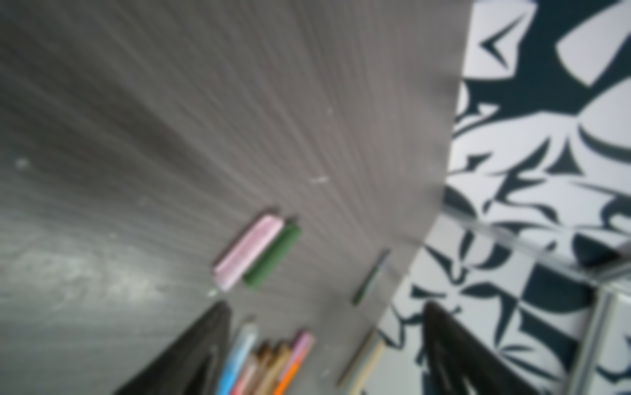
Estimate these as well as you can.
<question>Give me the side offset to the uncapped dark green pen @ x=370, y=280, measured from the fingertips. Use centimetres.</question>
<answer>right 9.6</answer>
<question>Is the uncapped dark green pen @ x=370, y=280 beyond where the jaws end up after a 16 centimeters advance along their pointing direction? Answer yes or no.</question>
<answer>Yes</answer>
